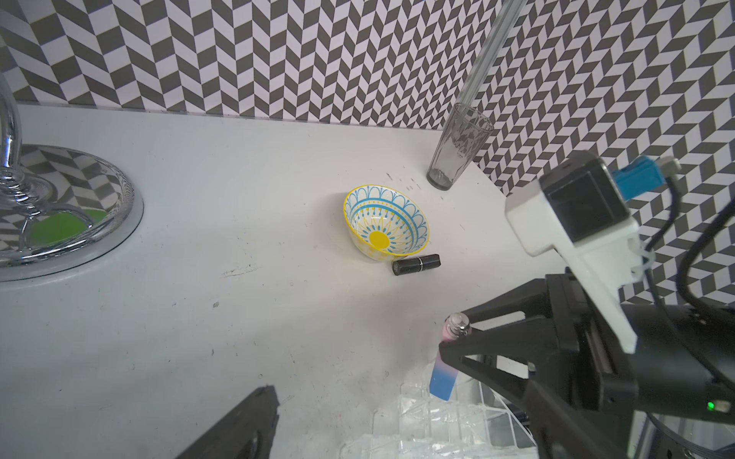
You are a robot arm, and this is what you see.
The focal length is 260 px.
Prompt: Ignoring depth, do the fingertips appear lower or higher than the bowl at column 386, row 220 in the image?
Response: lower

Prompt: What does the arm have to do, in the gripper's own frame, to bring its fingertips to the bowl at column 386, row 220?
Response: left: 5 millimeters, down: 58 millimeters and forward: 307 millimeters

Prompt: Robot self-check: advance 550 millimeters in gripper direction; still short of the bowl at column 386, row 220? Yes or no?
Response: no

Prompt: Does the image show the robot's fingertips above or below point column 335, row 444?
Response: above

